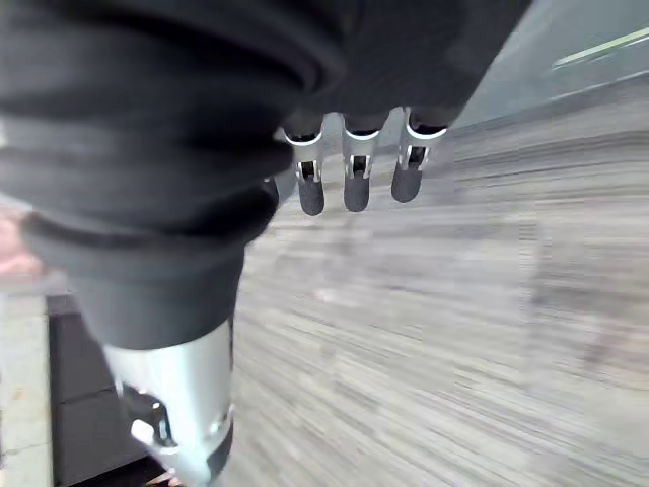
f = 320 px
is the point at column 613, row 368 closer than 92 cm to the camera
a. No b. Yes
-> b
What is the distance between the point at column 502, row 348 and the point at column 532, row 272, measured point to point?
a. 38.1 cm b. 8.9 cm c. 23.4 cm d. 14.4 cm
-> d
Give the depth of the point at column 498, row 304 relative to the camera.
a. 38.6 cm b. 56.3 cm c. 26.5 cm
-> b
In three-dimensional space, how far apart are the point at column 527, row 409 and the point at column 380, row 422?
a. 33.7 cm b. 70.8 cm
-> a
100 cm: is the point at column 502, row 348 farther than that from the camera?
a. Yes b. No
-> b
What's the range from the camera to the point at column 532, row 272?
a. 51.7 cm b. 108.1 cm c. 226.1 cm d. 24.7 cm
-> a
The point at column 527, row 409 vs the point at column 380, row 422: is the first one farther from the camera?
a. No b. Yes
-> a
